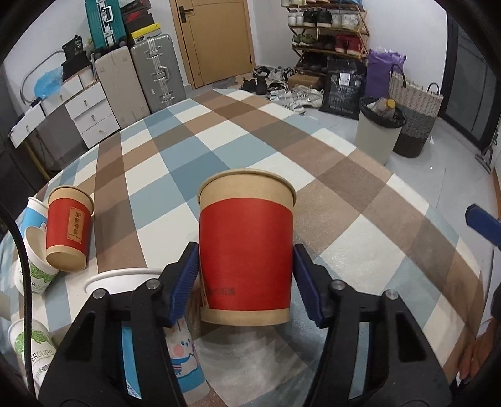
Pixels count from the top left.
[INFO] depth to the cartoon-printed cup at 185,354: 7.4 centimeters
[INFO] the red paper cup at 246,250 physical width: 5.4 centimeters
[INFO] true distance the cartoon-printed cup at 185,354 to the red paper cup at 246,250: 7.0 centimeters
